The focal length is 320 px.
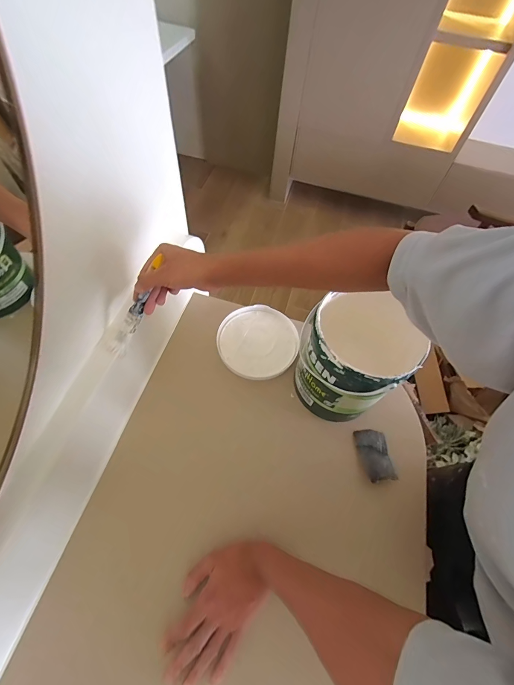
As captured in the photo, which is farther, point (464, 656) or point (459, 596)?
point (459, 596)

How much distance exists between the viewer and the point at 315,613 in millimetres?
319

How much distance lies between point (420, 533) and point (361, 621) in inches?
13.20

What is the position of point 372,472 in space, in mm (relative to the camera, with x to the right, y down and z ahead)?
(199, 225, 557)

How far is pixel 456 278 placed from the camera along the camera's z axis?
0.295m

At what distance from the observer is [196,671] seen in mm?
417

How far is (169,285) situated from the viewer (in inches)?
17.76

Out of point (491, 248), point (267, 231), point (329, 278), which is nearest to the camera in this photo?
point (491, 248)

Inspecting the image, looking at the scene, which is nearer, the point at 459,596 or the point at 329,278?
the point at 329,278

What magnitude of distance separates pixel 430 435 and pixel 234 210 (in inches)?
67.17

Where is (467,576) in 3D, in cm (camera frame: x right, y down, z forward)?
(33.1, 36.9, 50.7)

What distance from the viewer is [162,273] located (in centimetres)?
43.7

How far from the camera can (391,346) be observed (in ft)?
2.386

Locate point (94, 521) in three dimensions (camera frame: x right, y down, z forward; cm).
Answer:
(-32.7, 36.1, 64.8)

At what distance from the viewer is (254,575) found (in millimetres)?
458

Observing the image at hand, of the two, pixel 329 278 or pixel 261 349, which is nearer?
pixel 329 278

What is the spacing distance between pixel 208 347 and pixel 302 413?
244mm

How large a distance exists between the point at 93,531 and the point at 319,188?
2.394m

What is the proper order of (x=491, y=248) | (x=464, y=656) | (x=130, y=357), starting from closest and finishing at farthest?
(x=464, y=656), (x=491, y=248), (x=130, y=357)

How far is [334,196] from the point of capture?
2367 mm

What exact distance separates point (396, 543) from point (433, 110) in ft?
7.194

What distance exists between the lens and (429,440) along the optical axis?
42.65 inches

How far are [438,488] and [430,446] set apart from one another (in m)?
0.462
